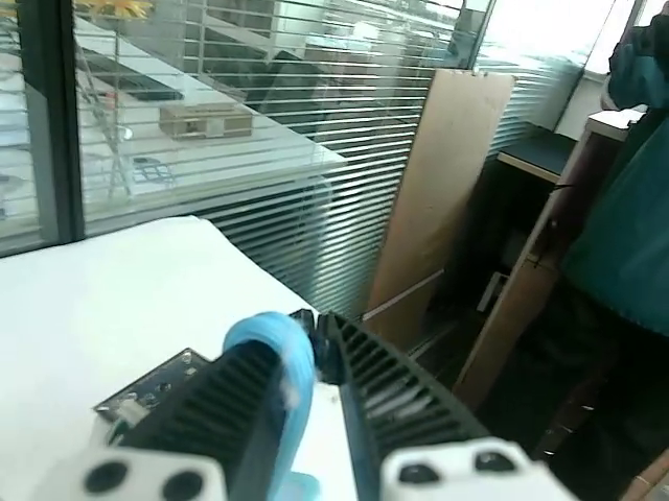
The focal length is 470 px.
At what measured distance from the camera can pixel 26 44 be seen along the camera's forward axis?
0.527m

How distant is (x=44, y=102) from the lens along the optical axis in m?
0.567

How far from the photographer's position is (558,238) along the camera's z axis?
1.140m

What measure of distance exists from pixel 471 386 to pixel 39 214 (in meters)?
1.134

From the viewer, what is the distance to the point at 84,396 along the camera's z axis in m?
0.481

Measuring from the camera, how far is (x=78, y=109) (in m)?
0.592

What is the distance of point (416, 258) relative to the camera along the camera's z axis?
55.40 inches

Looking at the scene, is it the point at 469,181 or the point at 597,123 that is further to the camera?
the point at 469,181

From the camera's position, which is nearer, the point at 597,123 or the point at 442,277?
the point at 597,123

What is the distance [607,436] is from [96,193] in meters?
1.098

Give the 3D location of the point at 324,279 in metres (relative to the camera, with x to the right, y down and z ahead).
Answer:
(-0.049, 0.072, 1.158)

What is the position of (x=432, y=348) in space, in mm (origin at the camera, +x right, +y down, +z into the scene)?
(340, 379, 1819)

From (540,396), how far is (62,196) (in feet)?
3.320

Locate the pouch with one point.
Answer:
(298,360)

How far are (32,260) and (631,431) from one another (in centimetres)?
112.6

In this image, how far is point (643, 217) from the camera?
2.701ft

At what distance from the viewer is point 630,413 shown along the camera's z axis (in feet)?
3.184

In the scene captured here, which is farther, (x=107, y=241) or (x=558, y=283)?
(x=558, y=283)
